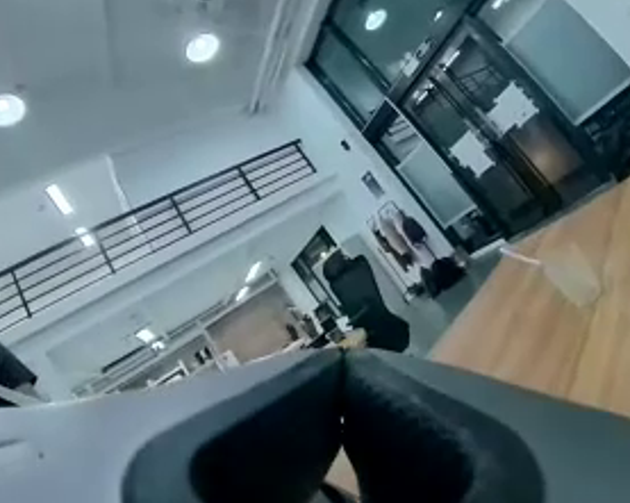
> Find the distance between the spot at pixel (410, 301) and the camera. Use meters.
5.21 m
> Find the distance between the spot at pixel (51, 210) and the camera. Use meters.
5.27 m
> Find the distance between the spot at pixel (440, 17) and the camera. Use meters.
3.05 m
> Find the distance between the cup @ (569, 283) and the camera. Use meters.
0.46 m
> Find the distance between the spot at pixel (551, 169) and the camera. Use meters.
3.04 m
> Find the distance between the spot at pixel (171, 10) and the camera. Use meters.
3.87 m
> At what distance from the camera does the spot at pixel (210, 103) appear? Use meters.
5.64 m
> distance camera the spot at pixel (330, 165)
Use meters.
5.53 m
